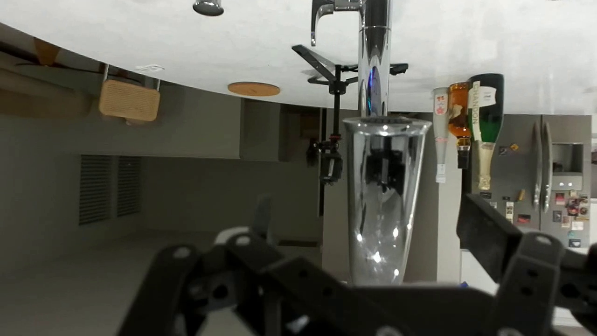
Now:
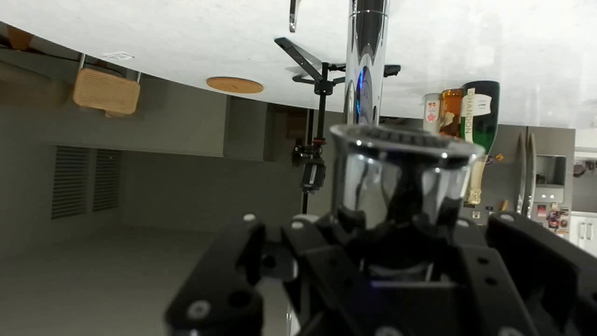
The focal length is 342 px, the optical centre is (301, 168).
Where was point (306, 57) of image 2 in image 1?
[320, 60]
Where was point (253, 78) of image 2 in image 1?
[271, 82]
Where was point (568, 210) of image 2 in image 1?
[587, 197]
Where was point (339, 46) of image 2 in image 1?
[351, 50]
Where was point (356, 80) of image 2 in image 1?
[367, 80]
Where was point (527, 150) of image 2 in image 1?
[543, 139]
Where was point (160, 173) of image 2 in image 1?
[179, 177]
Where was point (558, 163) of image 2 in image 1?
[575, 151]
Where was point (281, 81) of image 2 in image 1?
[297, 83]
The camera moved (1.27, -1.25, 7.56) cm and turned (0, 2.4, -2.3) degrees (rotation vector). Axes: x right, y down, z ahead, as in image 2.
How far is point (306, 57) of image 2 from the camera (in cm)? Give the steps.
Same point in image 1: (320, 60)
Lens distortion: small
With the camera's turn undone = (320, 60) rotated by (0, -2.4, 2.3) degrees = (310, 61)
Parallax in x = 310 − 306 = 4 px, too small to triangulate
Estimated depth ≈ 78.5 cm
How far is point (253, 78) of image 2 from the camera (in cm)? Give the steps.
Same point in image 1: (271, 82)
Lens distortion: small
With the camera's turn undone = (271, 82) rotated by (0, -2.4, 2.3) degrees = (260, 80)
Parallax in x = 260 − 253 = 7 px, too small to triangulate
Estimated depth ≈ 104.7 cm
